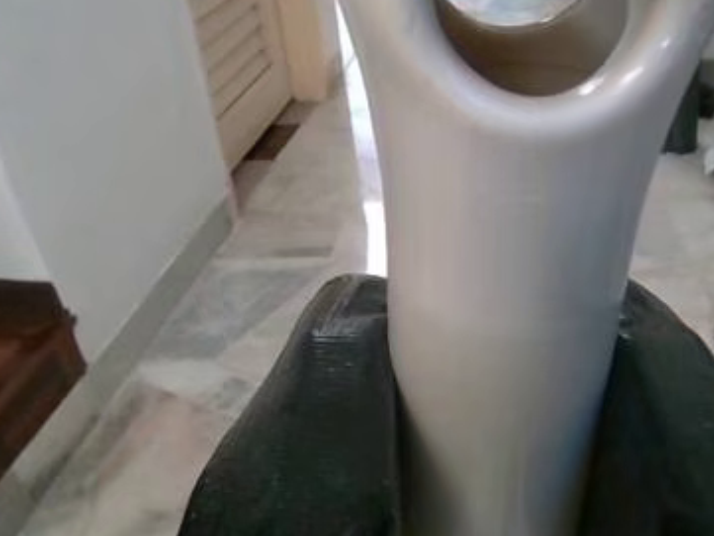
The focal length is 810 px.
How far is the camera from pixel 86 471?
1160 mm

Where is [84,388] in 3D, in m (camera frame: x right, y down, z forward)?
(-0.397, 0.176, 1.211)

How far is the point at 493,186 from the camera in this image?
0.059 m

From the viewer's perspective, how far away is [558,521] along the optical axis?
8.0 centimetres

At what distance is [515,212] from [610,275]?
0.012 m

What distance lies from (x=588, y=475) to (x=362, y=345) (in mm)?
27

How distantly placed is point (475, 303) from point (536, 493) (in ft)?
0.076

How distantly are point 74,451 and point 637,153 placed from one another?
1234 mm

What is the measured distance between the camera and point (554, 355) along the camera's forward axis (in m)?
0.066

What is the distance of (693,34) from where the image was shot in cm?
6.2

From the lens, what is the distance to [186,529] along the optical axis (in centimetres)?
6.6

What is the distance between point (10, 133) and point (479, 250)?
1.105m

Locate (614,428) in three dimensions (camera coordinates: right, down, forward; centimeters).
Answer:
(2.4, 1.5, 7.4)

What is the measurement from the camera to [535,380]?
2.63 inches

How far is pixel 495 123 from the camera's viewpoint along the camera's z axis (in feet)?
0.188

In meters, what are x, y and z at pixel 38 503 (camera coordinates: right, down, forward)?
(-0.425, 0.316, 1.117)

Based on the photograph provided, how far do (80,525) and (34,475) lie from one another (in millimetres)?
96

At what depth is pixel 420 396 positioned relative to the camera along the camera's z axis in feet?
0.233
